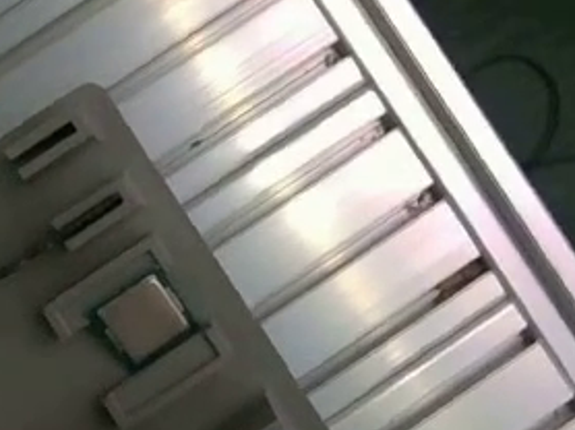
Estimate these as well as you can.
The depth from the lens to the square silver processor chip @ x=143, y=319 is 35.8 cm.
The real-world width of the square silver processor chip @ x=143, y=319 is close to 3.3 cm.
